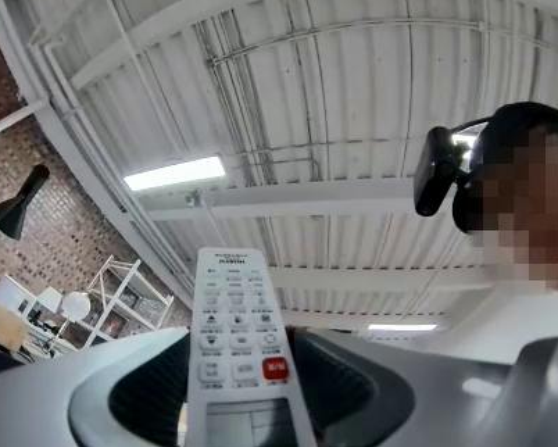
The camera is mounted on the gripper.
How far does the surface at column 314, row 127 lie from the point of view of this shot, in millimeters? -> 1914 millimeters
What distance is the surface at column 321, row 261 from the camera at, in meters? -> 3.258 meters
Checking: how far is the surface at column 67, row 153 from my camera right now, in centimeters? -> 167.0 centimeters
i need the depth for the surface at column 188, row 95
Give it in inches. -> 68.6 inches
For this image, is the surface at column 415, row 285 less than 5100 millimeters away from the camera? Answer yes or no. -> Yes
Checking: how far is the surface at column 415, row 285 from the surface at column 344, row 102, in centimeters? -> 286.2 centimeters
